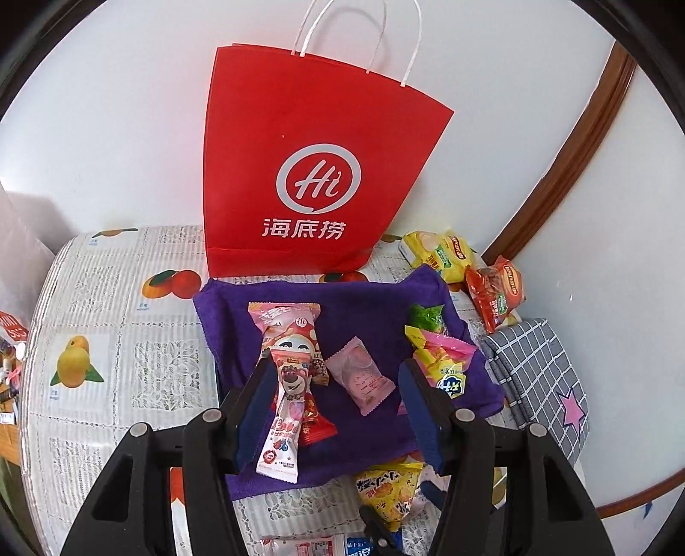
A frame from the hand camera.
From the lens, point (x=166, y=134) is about 9 inches away.
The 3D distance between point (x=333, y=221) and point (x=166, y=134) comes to 10 inches.
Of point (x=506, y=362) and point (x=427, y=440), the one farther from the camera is point (x=506, y=362).
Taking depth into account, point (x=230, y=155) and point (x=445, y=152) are 14 inches apart.
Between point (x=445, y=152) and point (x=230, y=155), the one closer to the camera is point (x=230, y=155).
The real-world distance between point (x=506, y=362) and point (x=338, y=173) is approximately 14 inches.
